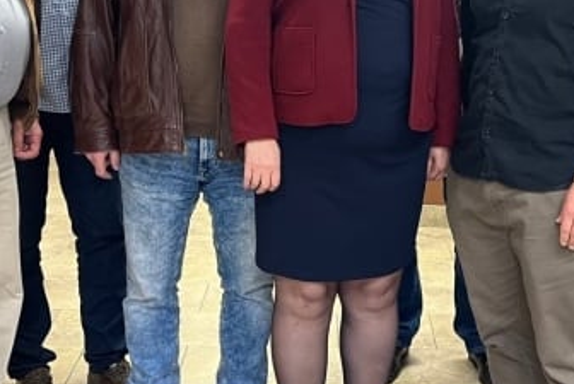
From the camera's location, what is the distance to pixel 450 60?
7.94 ft

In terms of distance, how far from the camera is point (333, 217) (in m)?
2.44

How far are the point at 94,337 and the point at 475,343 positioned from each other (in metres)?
1.22

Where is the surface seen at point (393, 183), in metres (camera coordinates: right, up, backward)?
(0.24, 0.02, -2.45)

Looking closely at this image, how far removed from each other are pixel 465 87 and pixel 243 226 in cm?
75

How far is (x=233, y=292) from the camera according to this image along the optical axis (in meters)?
2.95

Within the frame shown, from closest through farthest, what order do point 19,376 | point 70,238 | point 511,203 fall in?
point 511,203
point 19,376
point 70,238

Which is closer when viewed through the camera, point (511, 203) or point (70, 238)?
point (511, 203)

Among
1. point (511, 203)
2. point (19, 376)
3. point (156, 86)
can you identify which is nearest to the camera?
point (511, 203)

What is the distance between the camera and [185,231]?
9.92ft

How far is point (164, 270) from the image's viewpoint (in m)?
2.99

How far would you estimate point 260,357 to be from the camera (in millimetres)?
2998

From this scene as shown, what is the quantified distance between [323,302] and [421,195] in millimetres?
341

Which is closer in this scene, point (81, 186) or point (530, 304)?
point (530, 304)

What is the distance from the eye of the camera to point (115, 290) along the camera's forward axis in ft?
11.1

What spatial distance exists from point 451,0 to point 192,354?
6.34ft

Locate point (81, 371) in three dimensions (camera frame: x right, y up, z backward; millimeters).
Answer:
(-669, -588, -3712)

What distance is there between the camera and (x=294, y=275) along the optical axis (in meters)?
2.49

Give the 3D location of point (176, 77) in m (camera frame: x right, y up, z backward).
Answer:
(-0.27, 0.29, -2.76)

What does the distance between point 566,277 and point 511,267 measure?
17 centimetres

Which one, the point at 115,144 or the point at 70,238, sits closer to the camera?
the point at 115,144

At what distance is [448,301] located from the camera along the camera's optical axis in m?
4.46

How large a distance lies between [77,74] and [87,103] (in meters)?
0.08
